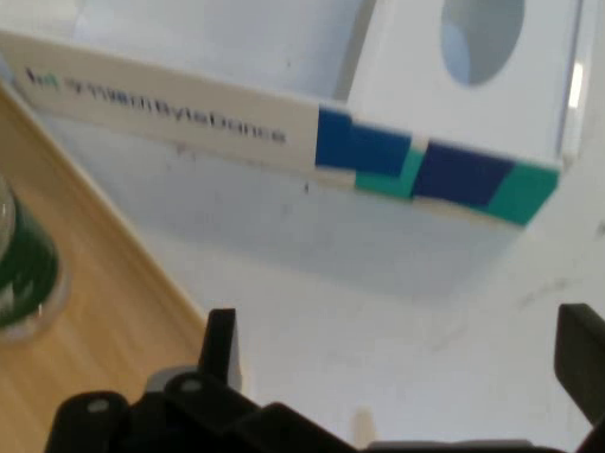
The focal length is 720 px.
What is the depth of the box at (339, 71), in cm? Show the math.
Real size ≈ 30.6 cm
Opposite edges: (13, 71), (590, 71)
Apparent size = 590 - 13 = 577 px
Depth = focal length · real size / apparent size = 720 · 30.6 / 577 = 38.2 cm
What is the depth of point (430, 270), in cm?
39.0
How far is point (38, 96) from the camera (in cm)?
42.6
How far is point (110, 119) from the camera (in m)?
0.425
